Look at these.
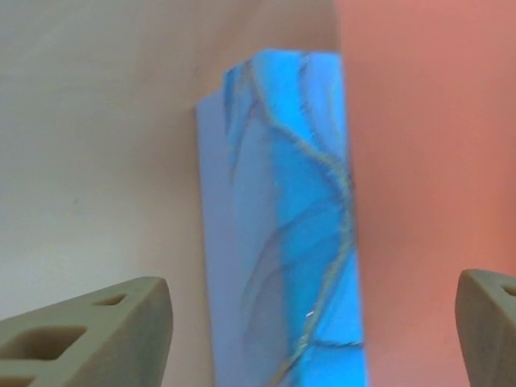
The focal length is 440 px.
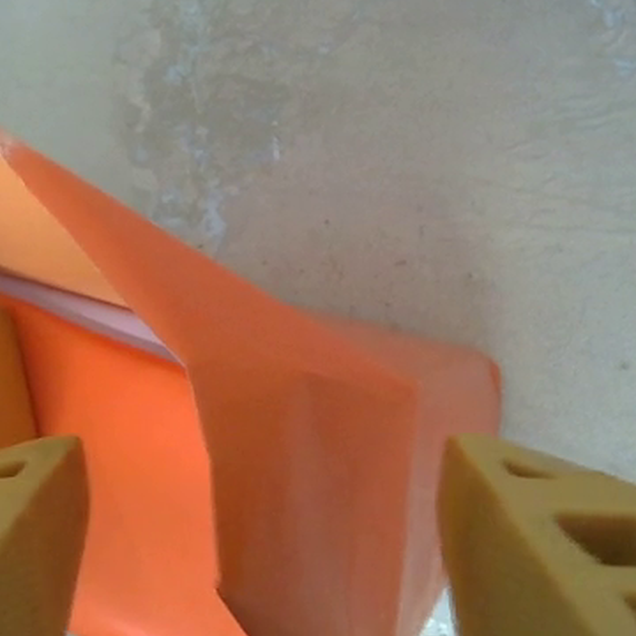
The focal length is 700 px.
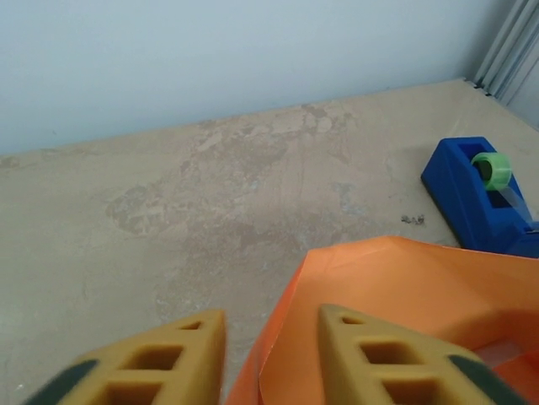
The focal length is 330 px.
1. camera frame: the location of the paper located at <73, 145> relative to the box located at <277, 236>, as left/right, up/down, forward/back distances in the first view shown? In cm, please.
Left: 6.8cm / up: 1.9cm / forward: 4.2cm
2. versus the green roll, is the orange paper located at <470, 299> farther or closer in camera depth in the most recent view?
Closer
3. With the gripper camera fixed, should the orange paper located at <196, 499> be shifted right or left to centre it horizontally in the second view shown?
Right
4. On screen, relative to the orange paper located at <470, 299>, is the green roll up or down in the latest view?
Up
